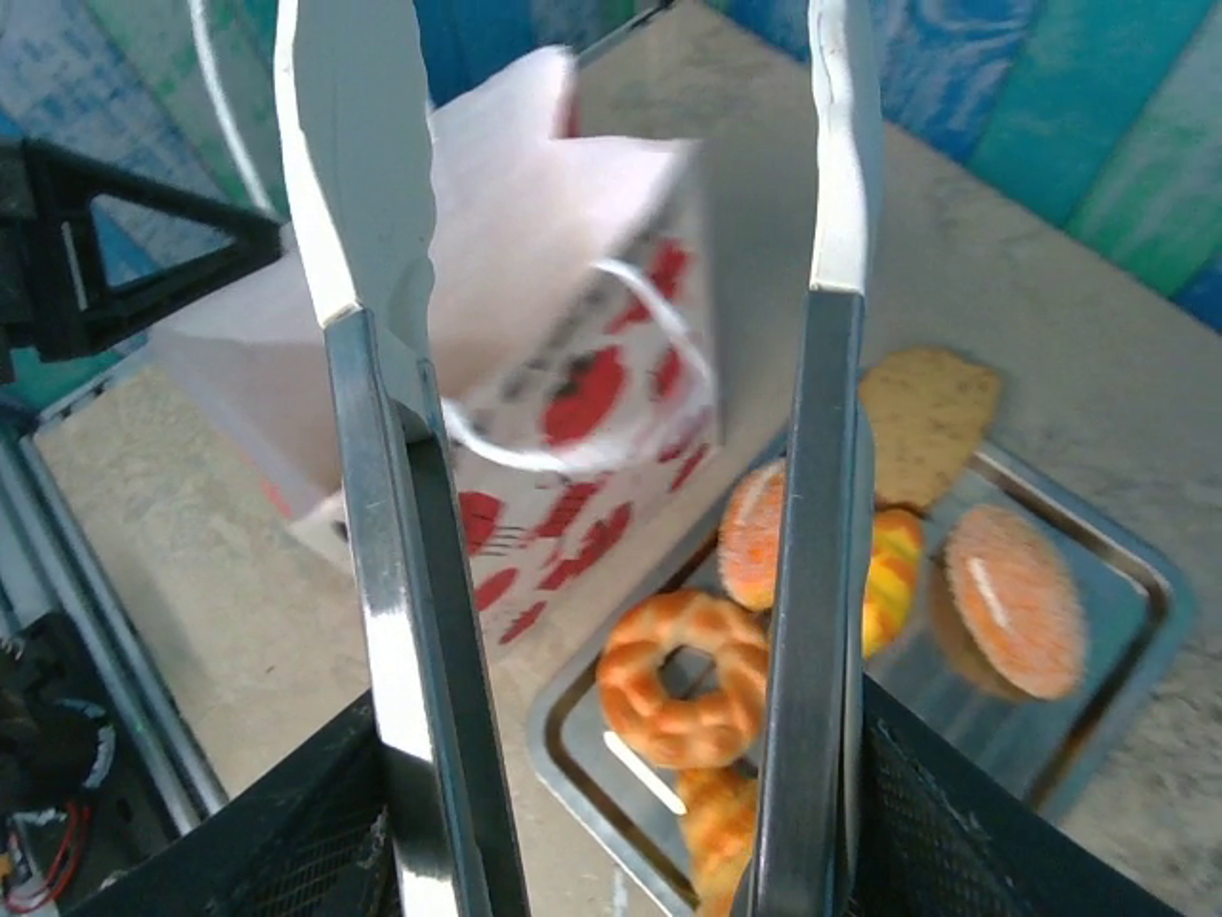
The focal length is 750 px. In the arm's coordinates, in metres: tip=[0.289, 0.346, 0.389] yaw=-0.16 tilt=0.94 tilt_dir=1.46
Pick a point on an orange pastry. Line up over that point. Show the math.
Orange pastry: at (1012, 616)
Spot straight below the gripper: (673, 792)
Gap right in the image ~ 0.194 m
Gap up in the image ~ 0.089 m
Image right, in the arm's axes = (cos(yaw), sin(yaw)) = (cos(-0.16), sin(-0.16)) = (0.987, -0.159)
Image up, in the arm's axes = (-sin(yaw), cos(yaw)) = (0.159, 0.987)
Move = gap right * image right + gap up * image up = 0.194 * (0.987, -0.159) + 0.089 * (0.159, 0.987) = (0.206, 0.057) m
Target = tip + move = (0.289, 0.346) + (0.206, 0.057) = (0.495, 0.403) m
Length of the move = sqrt(0.206**2 + 0.057**2) = 0.214 m
Lined up already (within 0.02 m)? 0.214 >= 0.02, so no
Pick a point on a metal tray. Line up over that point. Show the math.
Metal tray: at (1041, 749)
Spot straight below the gripper: (673, 792)
Gap right in the image ~ 0.211 m
Gap up in the image ~ 0.021 m
Image right, in the arm's axes = (cos(yaw), sin(yaw)) = (cos(-0.16), sin(-0.16)) = (0.987, -0.159)
Image up, in the arm's axes = (-sin(yaw), cos(yaw)) = (0.159, 0.987)
Move = gap right * image right + gap up * image up = 0.211 * (0.987, -0.159) + 0.021 * (0.159, 0.987) = (0.212, -0.013) m
Target = tip + move = (0.289, 0.346) + (0.212, -0.013) = (0.501, 0.333) m
Length of the move = sqrt(0.212**2 + (-0.013)**2) = 0.212 m
Lined up already (within 0.02 m)? 0.212 >= 0.02, so no
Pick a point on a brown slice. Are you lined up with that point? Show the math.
Brown slice: at (930, 402)
Spot straight below the gripper: (673, 792)
Gap right in the image ~ 0.176 m
Gap up in the image ~ 0.231 m
Image right, in the arm's axes = (cos(yaw), sin(yaw)) = (cos(-0.16), sin(-0.16)) = (0.987, -0.159)
Image up, in the arm's axes = (-sin(yaw), cos(yaw)) = (0.159, 0.987)
Move = gap right * image right + gap up * image up = 0.176 * (0.987, -0.159) + 0.231 * (0.159, 0.987) = (0.210, 0.200) m
Target = tip + move = (0.289, 0.346) + (0.210, 0.200) = (0.499, 0.546) m
Length of the move = sqrt(0.210**2 + 0.200**2) = 0.290 m
Lined up (within 0.02 m)? 0.290 >= 0.02, so no
